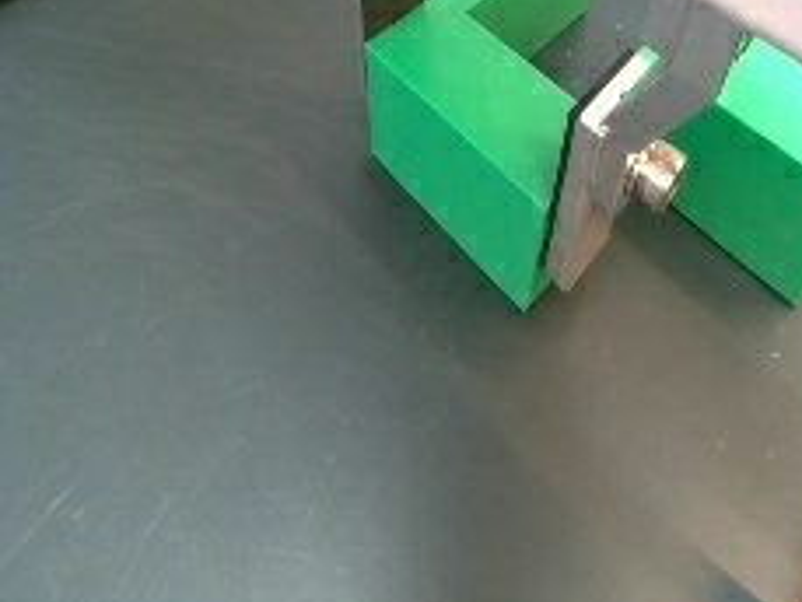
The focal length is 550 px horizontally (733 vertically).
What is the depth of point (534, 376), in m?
0.134
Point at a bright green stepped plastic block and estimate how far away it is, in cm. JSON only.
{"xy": [471, 131], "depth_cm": 14.1}
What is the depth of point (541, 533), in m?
0.116
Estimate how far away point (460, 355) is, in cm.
13.6
